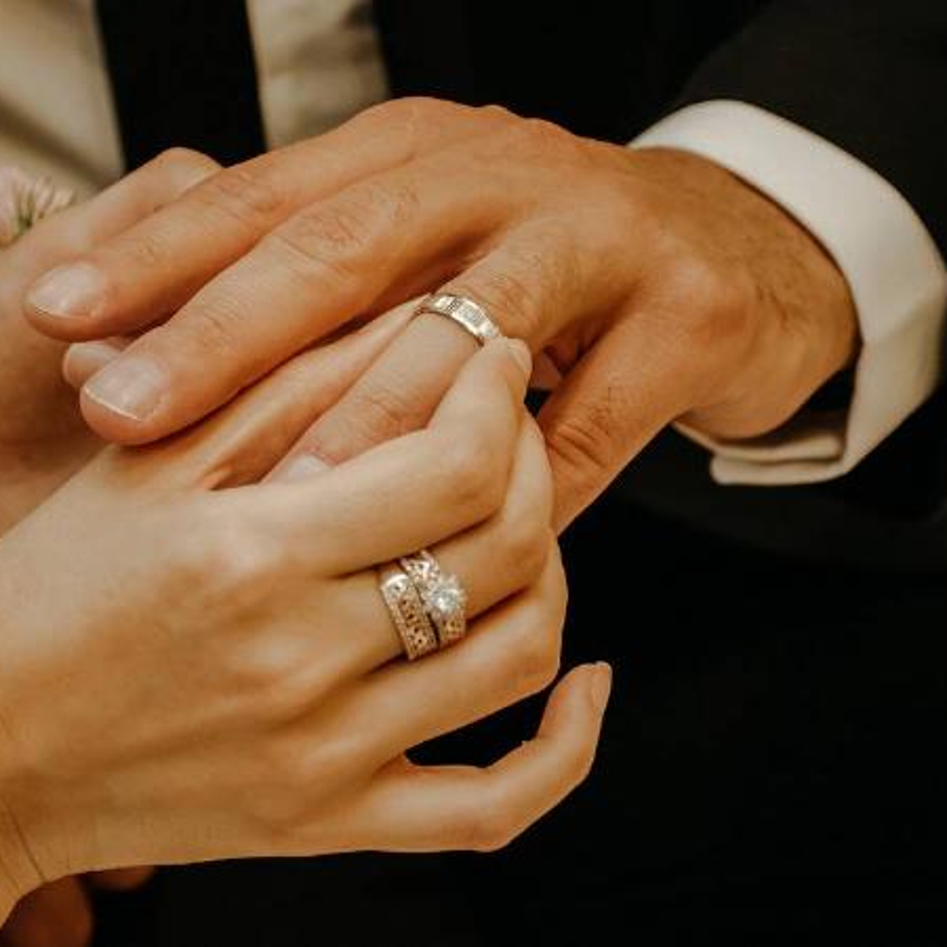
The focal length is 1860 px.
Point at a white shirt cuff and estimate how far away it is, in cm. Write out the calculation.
Pixel: (868, 266)
Opposite edges: (788, 123), (872, 447)
Span in pixels = √((872 − 788)² + (447 − 123)²) = 335 px
Real span ≈ 8.2 cm
Distance = focal length × real span / span in pixels = 1860 × 8.2 / 335 = 45.5 cm
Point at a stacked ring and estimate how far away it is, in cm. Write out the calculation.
Pixel: (424, 602)
Opposite edges: (403, 558), (442, 647)
Span in pixels = √((442 − 403)² + (647 − 558)²) = 97 px
Real span ≈ 1.8 cm
Distance = focal length × real span / span in pixels = 1860 × 1.8 / 97 = 34.5 cm
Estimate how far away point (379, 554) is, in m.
0.34
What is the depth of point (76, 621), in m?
0.35
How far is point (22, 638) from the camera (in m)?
0.36
